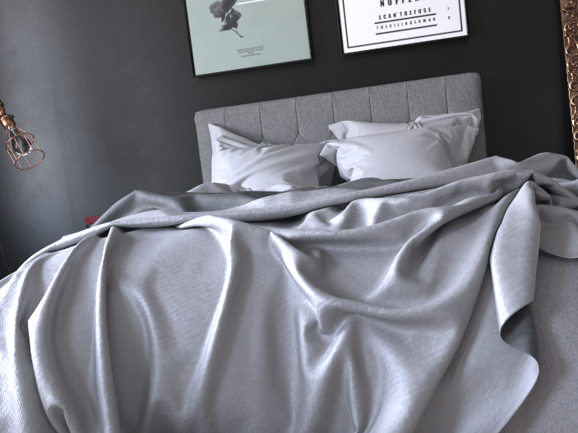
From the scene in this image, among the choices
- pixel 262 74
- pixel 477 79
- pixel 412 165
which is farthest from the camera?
pixel 262 74

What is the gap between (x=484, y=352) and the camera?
1.82 metres

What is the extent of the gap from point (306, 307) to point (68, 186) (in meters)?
3.47

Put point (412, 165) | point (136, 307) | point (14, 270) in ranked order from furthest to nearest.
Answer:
point (14, 270) → point (412, 165) → point (136, 307)

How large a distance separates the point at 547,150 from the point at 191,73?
232 cm

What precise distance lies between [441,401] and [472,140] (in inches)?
100

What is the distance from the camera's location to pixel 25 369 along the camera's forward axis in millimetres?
1967

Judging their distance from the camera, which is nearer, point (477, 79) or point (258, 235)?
point (258, 235)

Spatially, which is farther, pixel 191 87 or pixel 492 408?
pixel 191 87

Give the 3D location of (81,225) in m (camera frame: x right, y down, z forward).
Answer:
(-1.43, 0.06, 5.06)

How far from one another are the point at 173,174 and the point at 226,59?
833 millimetres

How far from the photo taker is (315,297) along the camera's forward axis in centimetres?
192

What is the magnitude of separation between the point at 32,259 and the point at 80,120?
8.59ft

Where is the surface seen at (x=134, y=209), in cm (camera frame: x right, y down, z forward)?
(-60, -3, 284)

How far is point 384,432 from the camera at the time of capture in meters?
1.79

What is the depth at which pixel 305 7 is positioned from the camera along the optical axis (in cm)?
465

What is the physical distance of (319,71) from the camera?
4723mm

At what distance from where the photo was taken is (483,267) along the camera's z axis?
189 cm

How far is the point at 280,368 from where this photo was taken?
198cm

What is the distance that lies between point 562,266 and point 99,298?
1.28 meters

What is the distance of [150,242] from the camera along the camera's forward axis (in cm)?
234

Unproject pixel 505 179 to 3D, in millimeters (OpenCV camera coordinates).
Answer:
(636, -108, 2149)

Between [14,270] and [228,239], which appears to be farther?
[14,270]
